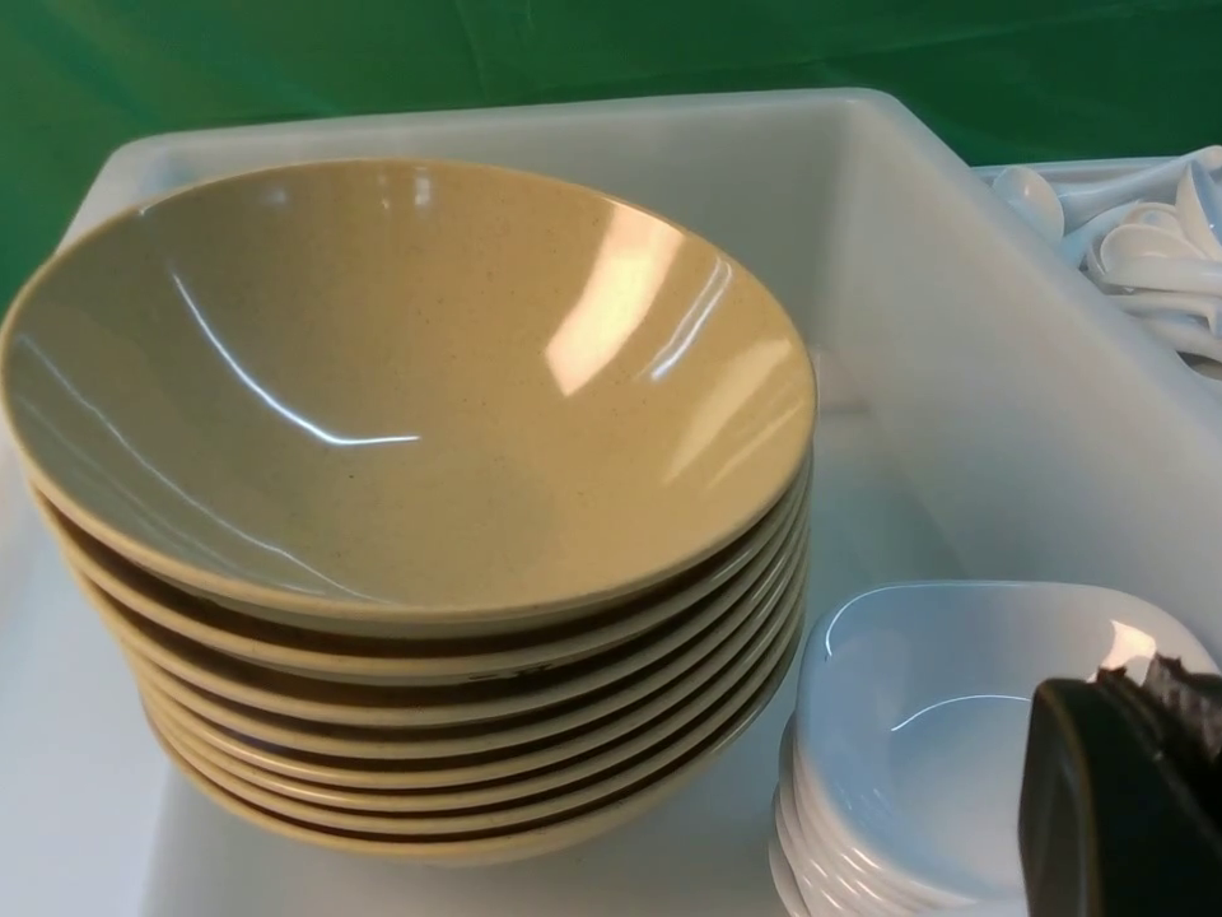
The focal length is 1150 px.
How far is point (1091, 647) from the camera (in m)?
0.365
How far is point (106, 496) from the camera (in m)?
0.285
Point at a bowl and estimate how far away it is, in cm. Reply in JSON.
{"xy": [410, 392], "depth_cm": 39.9}
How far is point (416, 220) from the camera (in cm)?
40.4
